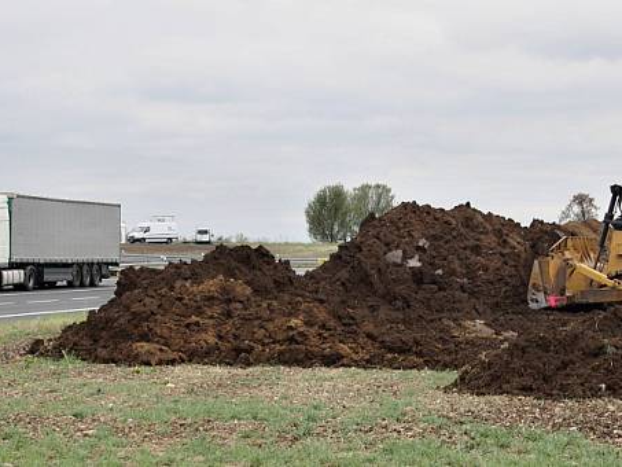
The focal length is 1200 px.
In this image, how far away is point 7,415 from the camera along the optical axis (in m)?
12.7

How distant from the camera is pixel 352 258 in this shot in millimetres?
28124

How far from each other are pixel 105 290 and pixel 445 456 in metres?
38.0

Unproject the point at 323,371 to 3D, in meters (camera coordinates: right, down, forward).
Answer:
(0.17, 1.94, 16.88)

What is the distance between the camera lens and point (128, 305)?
20384 millimetres

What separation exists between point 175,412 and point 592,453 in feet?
15.2

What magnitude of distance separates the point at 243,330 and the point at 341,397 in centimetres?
558

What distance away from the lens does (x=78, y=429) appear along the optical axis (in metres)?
11.8

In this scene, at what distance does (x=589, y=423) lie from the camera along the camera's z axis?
11308 millimetres

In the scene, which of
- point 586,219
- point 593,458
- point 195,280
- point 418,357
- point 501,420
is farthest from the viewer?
point 586,219

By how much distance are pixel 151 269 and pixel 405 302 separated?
5.50m

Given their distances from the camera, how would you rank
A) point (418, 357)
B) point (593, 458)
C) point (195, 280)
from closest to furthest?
point (593, 458)
point (418, 357)
point (195, 280)

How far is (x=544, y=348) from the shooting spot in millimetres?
14646

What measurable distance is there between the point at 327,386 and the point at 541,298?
1237cm

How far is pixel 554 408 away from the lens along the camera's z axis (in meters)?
12.3

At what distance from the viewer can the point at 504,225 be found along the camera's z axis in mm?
32200

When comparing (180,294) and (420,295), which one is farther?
(420,295)

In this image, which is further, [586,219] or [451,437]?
[586,219]

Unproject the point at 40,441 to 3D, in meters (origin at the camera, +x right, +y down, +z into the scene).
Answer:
(-2.48, 1.91, 11.08)

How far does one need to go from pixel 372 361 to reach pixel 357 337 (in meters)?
1.35

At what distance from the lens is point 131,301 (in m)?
20.5

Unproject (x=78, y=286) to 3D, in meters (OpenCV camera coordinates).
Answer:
(-9.59, 2.19, 49.97)

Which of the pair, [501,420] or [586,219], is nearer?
[501,420]
